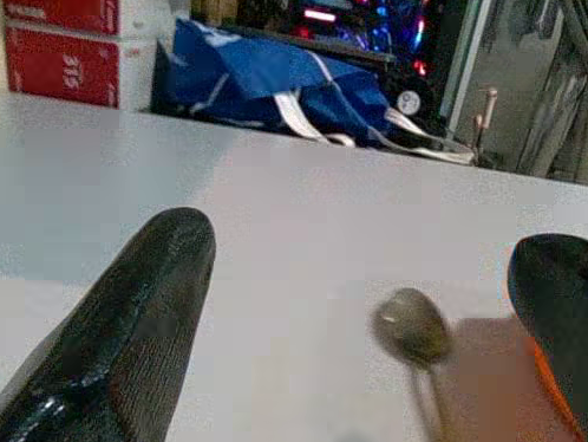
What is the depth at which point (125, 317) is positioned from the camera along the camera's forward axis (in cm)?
6.6

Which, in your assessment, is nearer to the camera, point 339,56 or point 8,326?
point 8,326

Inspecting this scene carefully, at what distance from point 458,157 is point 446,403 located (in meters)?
0.58

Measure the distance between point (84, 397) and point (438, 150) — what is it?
30.48 inches

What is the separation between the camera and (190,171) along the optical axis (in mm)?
478

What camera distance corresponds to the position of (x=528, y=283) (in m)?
0.09

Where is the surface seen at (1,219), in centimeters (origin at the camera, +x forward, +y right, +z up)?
(33.6, -19.6, 0.1)

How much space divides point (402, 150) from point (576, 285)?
2.310ft

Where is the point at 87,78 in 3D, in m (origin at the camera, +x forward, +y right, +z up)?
(0.665, -0.277, 0.192)

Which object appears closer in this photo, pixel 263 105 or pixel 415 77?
pixel 263 105

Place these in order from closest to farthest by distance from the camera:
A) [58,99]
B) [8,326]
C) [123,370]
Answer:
1. [123,370]
2. [8,326]
3. [58,99]

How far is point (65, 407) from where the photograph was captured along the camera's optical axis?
56 millimetres

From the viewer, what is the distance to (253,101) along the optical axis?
0.74 meters

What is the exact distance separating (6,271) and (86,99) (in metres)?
0.46

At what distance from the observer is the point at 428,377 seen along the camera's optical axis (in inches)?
9.56

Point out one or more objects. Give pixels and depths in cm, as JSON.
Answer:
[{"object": "small metal spoon", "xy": [412, 331], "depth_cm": 27.0}]

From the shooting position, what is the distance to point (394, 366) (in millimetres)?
247

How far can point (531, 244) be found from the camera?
0.308ft
